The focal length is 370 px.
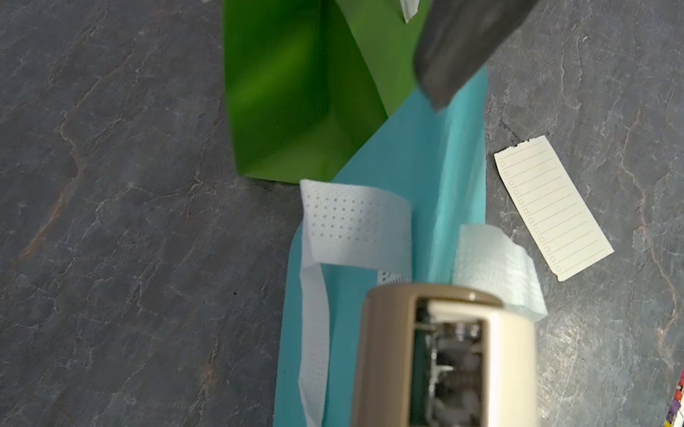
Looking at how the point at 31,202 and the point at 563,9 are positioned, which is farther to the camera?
the point at 563,9

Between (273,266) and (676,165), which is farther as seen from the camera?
(676,165)

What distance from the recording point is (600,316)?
0.31 meters

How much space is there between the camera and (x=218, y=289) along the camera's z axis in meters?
0.33

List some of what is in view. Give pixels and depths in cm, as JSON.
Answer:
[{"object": "green bag", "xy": [296, 72], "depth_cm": 25.8}]

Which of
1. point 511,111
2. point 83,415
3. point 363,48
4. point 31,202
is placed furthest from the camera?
point 511,111

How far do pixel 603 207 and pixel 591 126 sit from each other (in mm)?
89

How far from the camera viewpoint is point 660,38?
0.42 m

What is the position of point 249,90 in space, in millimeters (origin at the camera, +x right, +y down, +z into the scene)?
(-53, -69, 248)

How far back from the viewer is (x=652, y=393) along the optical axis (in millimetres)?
282

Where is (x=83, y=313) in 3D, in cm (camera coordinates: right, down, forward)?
(-19.3, 7.4, 32.3)

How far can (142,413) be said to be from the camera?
0.30 m

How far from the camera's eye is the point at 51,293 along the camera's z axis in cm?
32.9

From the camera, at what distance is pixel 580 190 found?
35.0 cm

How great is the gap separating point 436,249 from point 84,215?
13.47 inches

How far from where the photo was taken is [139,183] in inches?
14.14

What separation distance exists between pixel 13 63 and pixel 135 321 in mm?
253

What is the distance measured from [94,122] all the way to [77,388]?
8.23 inches
